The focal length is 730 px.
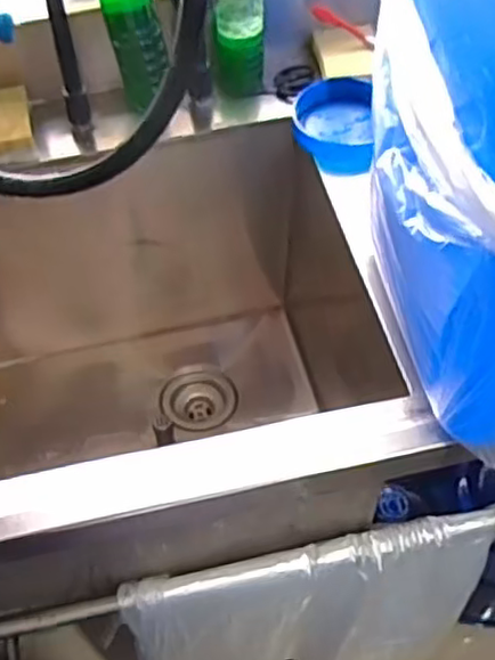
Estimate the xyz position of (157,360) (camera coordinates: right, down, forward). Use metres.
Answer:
(-0.143, 0.055, 1.152)

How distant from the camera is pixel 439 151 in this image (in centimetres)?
50.0

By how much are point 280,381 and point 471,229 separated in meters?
0.66

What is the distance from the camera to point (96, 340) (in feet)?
3.72

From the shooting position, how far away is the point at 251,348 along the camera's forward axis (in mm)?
1150

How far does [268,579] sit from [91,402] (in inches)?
16.28

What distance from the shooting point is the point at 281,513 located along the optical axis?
2.795 feet

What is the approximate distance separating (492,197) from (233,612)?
2.094 ft

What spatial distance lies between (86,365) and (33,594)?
1.217 feet

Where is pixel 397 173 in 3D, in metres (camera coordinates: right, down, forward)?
(0.109, -0.110, 0.565)

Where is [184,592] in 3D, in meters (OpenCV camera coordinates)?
(-0.077, 0.322, 0.847)

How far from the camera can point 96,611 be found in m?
0.85

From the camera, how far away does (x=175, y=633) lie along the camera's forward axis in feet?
2.89

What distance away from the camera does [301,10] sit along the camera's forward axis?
3.226ft

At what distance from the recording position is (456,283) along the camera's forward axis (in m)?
0.54

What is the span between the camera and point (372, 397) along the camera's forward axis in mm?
1013
